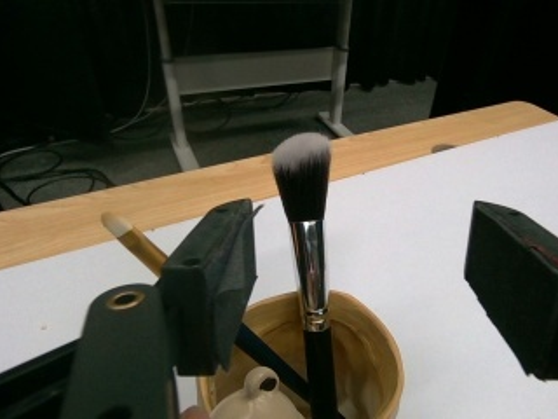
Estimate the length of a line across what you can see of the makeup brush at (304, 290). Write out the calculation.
Real size ≈ 10.0 cm
Endpoints: (300, 135), (307, 379)
Size in pixels = √((307 - 300)² + (379 - 135)²) = 244 px
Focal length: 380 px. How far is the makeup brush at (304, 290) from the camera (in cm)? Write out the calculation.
Distance from the camera = focal length × real size / size in pixels = 380 × 10.0 / 244 = 15.6 cm
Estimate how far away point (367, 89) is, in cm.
238.5
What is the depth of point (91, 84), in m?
1.257
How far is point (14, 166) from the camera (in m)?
1.481
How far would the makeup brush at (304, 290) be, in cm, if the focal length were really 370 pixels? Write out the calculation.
Distance from the camera = focal length × real size / size in pixels = 370 × 10.0 / 244 = 15.2 cm
